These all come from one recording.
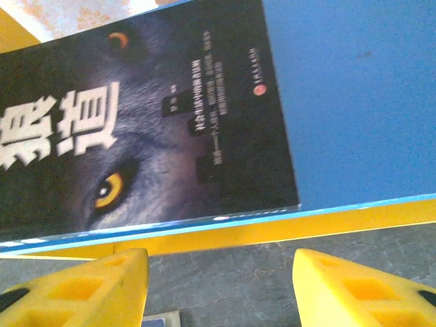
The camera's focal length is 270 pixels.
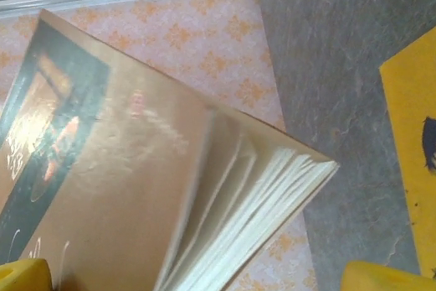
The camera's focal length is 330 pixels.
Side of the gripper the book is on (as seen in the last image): right
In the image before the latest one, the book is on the left.
